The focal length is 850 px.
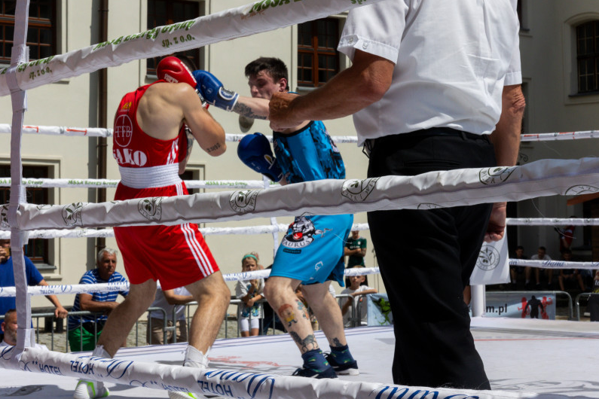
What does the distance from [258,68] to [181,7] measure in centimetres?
1035

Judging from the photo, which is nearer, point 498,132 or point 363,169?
point 498,132

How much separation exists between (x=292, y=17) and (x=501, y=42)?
24.5 inches

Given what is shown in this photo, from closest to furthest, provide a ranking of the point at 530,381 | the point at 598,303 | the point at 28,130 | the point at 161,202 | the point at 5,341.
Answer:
1. the point at 161,202
2. the point at 530,381
3. the point at 28,130
4. the point at 5,341
5. the point at 598,303

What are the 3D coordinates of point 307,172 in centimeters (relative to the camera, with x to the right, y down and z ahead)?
(3, -11, 331)

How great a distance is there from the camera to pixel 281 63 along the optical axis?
3407mm

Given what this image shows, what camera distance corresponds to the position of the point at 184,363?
2661mm

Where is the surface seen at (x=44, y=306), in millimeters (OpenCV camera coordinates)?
(-3444, 1441, 11594)

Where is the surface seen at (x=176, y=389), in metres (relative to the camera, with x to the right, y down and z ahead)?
(-0.21, 0.33, 1.48)

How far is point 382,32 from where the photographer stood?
1635mm

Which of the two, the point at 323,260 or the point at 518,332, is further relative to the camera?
the point at 518,332

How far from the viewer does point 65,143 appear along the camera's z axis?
12.0m

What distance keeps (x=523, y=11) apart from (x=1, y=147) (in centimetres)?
1050

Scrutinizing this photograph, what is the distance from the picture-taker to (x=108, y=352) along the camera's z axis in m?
2.91

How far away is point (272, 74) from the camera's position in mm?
3346

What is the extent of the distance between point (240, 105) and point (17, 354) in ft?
3.59

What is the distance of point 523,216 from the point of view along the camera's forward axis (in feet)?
55.0

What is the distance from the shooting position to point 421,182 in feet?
4.08

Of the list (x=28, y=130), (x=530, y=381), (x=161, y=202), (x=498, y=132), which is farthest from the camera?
(x=28, y=130)

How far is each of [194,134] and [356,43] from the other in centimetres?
148

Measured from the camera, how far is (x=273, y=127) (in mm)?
1860

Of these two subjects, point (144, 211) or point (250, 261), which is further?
point (250, 261)

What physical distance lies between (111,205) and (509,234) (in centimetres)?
1610
